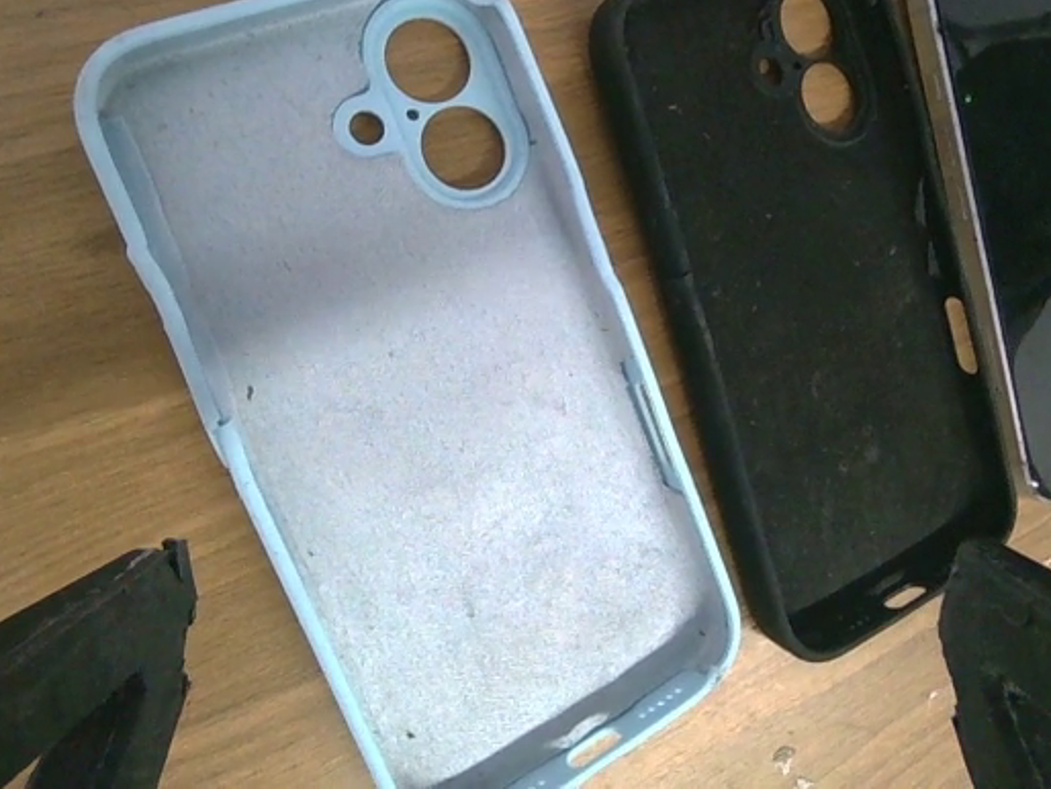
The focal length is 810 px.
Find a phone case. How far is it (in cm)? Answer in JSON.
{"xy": [412, 358], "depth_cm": 14.8}
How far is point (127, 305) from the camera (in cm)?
13.2
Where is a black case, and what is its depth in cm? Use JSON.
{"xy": [802, 256], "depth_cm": 18.0}
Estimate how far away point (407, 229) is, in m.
0.15
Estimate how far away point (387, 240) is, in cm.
14.7
